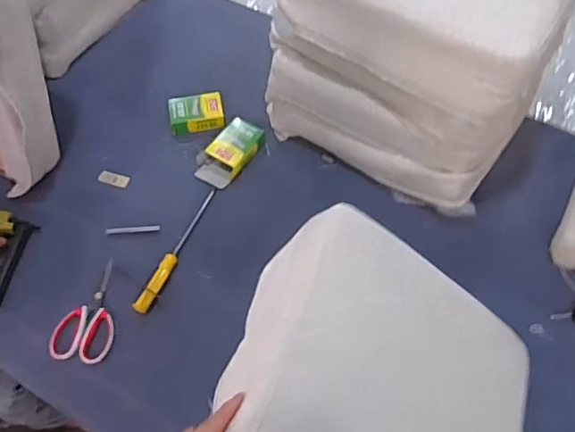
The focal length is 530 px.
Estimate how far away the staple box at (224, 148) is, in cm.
110.2
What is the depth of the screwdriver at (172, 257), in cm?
98.7
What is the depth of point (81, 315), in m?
0.920
